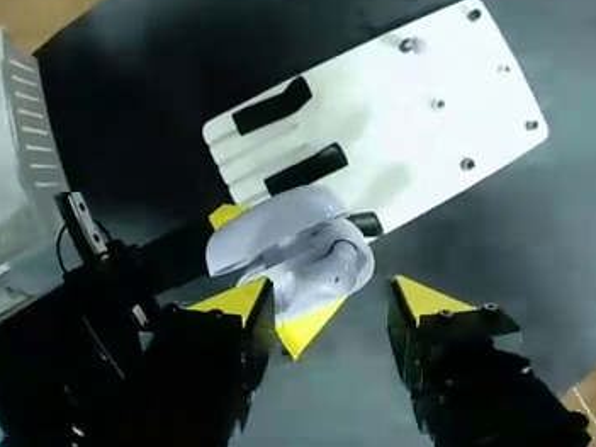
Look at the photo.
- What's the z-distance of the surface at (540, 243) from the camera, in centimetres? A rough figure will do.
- 31 centimetres, roughly.
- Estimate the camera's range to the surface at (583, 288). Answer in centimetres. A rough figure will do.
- It's 31 centimetres away.
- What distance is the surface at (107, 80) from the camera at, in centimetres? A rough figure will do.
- Approximately 32 centimetres.
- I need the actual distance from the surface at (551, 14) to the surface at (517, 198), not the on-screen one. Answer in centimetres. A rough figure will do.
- 21 centimetres
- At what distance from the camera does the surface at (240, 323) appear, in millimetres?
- Its depth is about 93 millimetres.
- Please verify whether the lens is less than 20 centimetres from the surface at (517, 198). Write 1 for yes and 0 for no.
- 0
